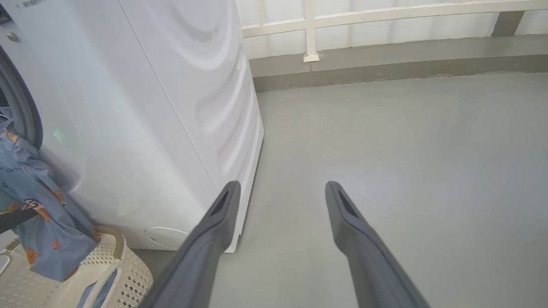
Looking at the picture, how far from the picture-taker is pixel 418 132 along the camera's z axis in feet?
2.02

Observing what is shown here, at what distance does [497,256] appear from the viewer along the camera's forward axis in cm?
35.2

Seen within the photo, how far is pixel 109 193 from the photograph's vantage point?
306mm

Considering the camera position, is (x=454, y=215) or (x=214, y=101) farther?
(x=454, y=215)

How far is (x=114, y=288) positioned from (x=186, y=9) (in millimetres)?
403

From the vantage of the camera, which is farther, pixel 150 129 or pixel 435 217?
pixel 435 217

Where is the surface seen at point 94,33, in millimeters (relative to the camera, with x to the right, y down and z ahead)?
(-136, -92, 159)

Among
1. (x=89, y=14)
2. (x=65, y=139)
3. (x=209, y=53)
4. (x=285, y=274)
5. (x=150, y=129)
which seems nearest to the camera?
(x=89, y=14)

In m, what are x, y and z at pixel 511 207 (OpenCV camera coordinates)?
(0.474, 0.108, 0.409)

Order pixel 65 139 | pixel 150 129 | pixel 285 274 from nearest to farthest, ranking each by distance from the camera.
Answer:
pixel 150 129 < pixel 65 139 < pixel 285 274

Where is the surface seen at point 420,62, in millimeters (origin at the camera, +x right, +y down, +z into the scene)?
(562, -350, 812)

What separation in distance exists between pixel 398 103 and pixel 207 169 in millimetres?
705

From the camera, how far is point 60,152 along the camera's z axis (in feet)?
0.91

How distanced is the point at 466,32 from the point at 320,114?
2.609 ft

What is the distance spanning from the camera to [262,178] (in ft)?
1.92

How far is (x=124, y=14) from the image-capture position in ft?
0.60

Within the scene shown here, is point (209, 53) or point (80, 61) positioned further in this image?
point (209, 53)

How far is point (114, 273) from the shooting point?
321mm

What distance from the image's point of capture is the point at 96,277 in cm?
44.7

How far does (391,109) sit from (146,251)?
31.70 inches

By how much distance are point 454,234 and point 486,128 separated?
0.39 metres

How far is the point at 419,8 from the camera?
78.0cm

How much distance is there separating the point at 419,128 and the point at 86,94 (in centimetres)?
74.2
